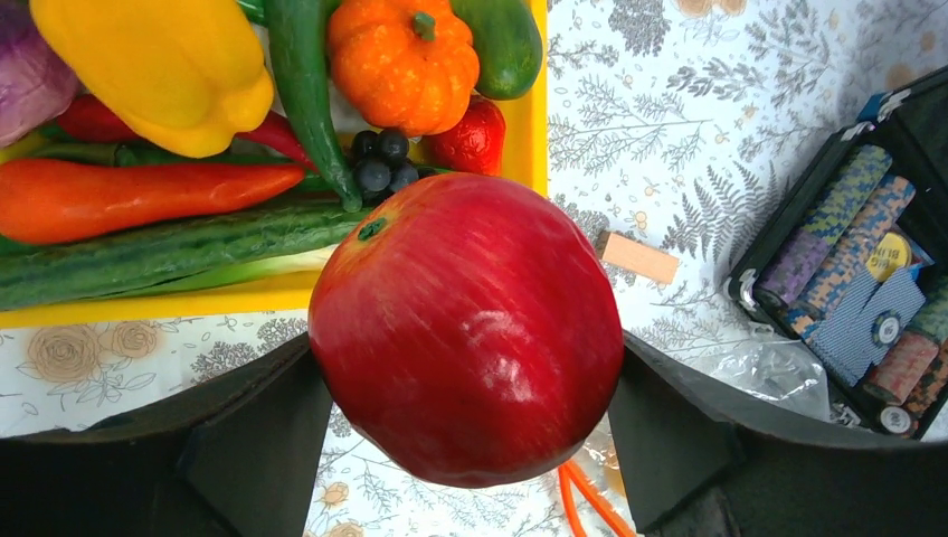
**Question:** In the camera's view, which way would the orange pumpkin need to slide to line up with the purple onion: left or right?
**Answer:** Left

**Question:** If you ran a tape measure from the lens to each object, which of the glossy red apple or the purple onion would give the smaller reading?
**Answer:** The glossy red apple

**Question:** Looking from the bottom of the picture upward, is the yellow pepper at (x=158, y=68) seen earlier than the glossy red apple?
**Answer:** No

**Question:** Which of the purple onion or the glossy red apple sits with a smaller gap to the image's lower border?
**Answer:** The glossy red apple

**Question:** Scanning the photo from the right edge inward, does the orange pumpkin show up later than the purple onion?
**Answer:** No

